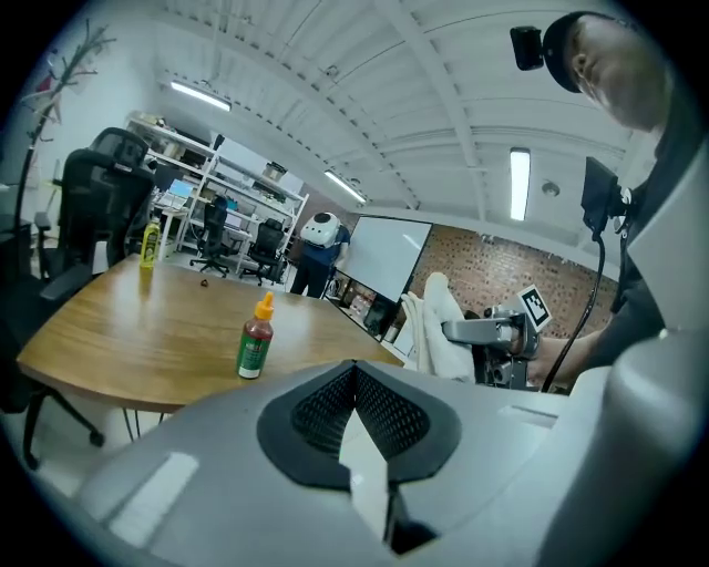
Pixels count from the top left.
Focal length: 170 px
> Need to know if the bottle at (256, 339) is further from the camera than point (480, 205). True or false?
False
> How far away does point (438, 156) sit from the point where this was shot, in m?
1.968 m
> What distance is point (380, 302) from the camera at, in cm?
314.9 cm
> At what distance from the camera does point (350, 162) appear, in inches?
122.2 in
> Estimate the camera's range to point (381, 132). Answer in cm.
197.5 cm
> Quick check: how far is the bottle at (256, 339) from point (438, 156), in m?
2.922 m
